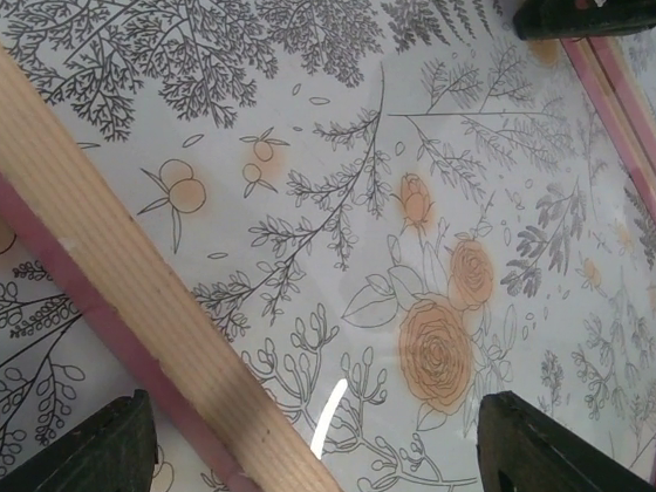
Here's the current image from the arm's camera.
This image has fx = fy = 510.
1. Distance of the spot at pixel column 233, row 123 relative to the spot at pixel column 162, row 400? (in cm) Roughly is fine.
It comes to 8 centimetres.
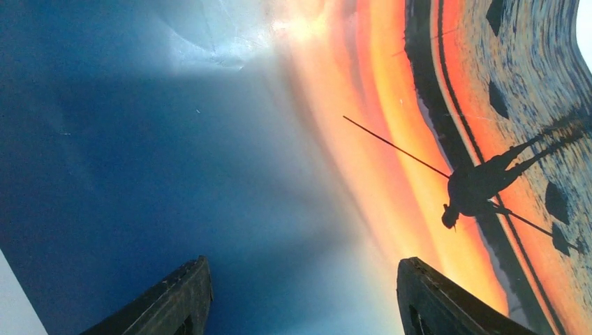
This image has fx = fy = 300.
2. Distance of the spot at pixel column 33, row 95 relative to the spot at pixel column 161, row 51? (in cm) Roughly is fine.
It comes to 4 centimetres.
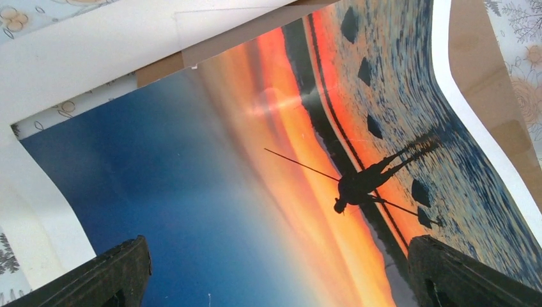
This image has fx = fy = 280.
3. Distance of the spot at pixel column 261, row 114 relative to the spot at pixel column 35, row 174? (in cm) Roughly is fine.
It comes to 14 centimetres.
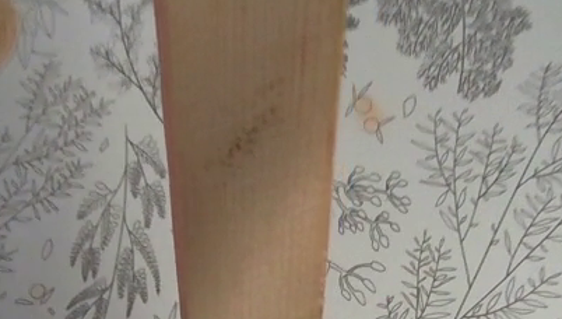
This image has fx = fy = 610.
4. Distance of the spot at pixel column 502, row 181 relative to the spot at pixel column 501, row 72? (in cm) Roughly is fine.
It comes to 4 centimetres.
